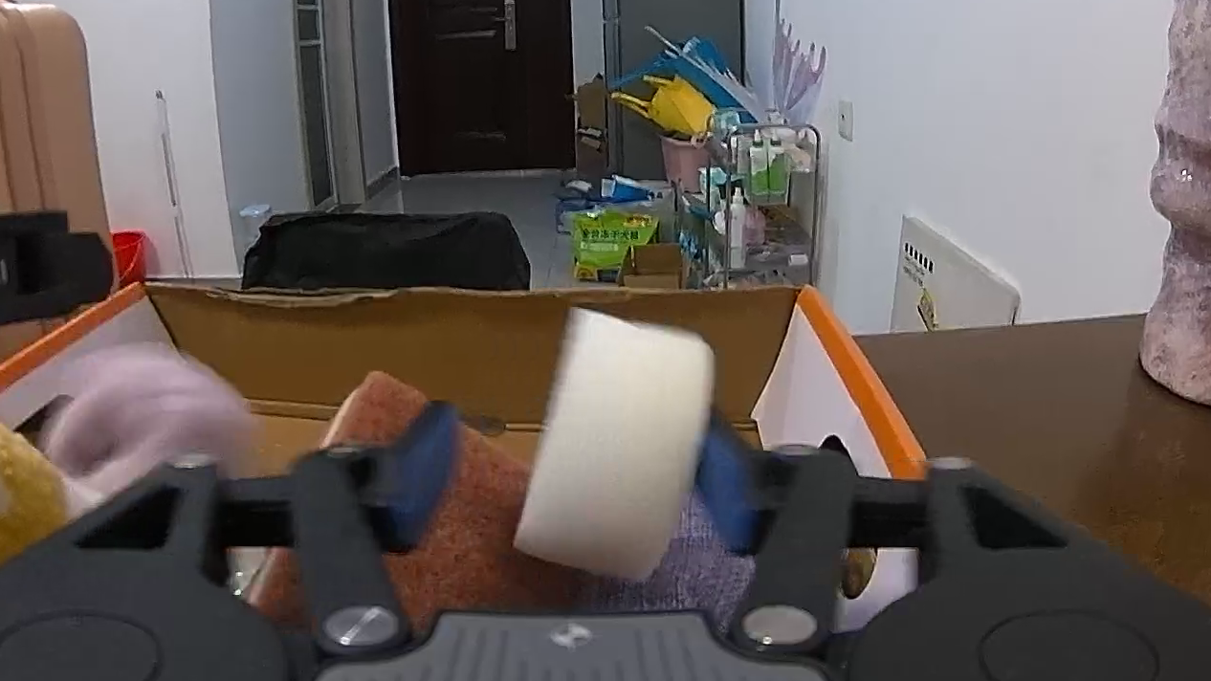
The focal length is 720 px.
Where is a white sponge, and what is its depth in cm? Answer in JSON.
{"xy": [620, 450], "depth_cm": 12.1}
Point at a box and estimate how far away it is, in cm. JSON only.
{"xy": [475, 322], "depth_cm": 30.8}
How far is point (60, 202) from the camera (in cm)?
34.3
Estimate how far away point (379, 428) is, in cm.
17.0
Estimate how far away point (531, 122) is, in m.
4.538
